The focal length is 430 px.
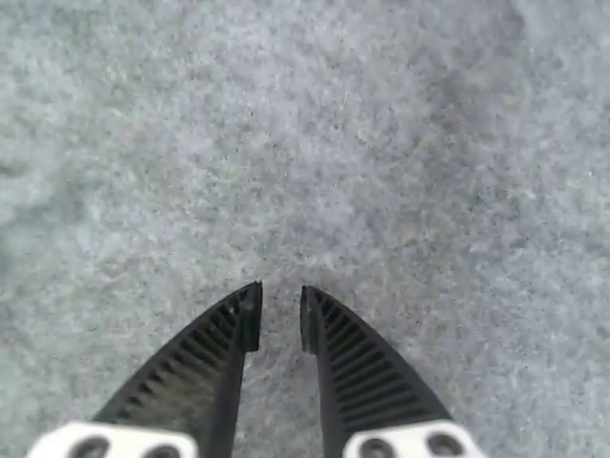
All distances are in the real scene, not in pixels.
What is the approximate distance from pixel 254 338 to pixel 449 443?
58mm

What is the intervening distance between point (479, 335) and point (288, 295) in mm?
65

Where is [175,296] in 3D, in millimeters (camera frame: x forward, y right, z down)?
(130, -41, 20)

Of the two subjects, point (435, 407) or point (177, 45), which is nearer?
point (435, 407)

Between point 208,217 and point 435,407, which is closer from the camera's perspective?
point 435,407

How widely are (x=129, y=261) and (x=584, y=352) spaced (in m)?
0.153

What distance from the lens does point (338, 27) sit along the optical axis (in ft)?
0.470

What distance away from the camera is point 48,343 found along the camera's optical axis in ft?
0.408

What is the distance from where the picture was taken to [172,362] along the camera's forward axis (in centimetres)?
9.3

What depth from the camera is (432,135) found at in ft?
0.476

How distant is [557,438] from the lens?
14.5 centimetres

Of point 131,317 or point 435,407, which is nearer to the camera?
point 435,407

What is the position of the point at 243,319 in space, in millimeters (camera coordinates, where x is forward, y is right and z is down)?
(111, -18, 23)

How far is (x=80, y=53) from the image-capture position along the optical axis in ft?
0.431

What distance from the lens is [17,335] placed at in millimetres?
123

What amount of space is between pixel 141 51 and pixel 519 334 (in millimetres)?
153

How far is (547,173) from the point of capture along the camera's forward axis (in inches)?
5.91

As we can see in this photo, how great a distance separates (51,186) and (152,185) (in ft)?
0.093

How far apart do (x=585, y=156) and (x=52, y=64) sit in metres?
0.178

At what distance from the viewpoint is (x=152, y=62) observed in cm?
13.4

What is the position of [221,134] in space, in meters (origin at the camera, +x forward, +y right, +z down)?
(0.135, -0.029, -0.030)
